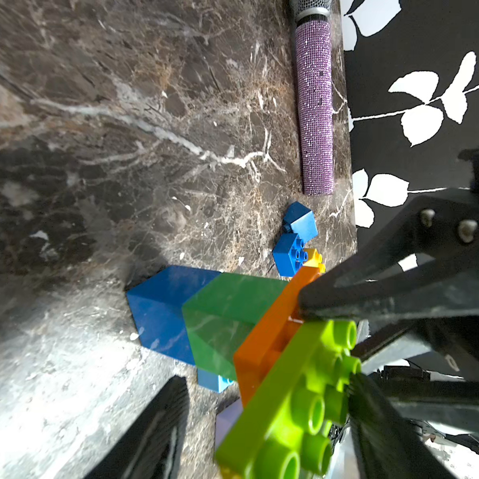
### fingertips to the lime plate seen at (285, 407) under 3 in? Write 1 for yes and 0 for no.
1

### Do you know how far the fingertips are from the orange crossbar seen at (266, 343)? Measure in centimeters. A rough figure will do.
2 cm

